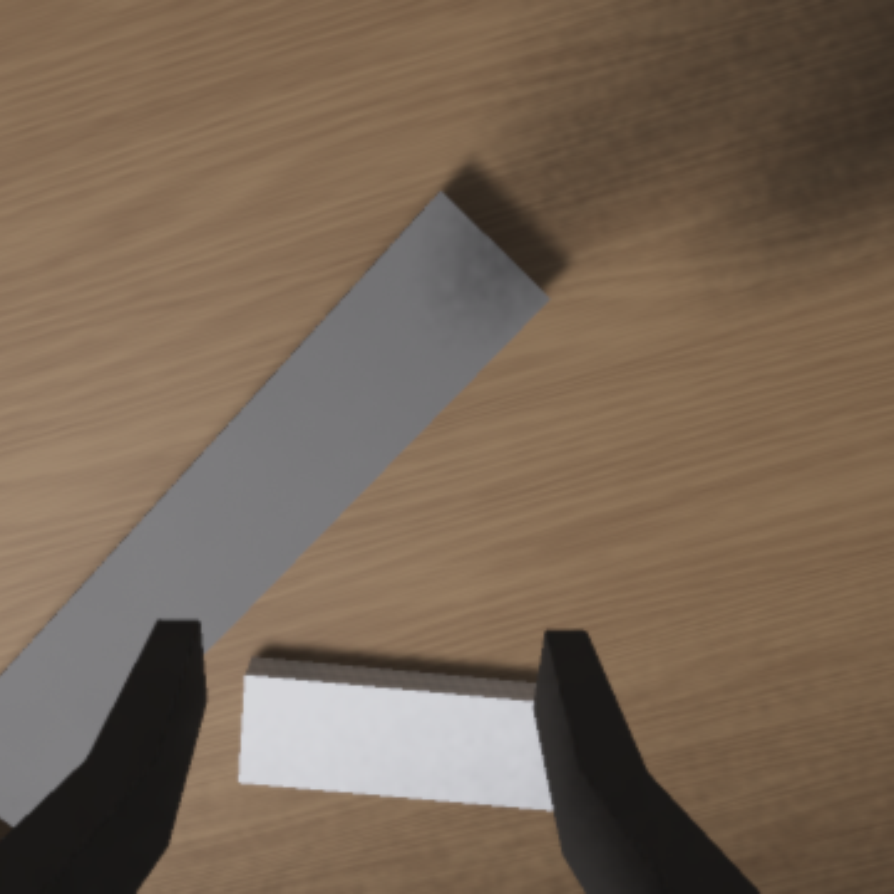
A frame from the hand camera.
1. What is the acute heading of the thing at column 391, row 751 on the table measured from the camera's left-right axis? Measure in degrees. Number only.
7
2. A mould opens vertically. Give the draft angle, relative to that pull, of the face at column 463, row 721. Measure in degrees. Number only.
90
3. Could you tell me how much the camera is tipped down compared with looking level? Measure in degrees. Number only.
74
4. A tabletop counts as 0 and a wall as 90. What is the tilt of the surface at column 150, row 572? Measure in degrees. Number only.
0
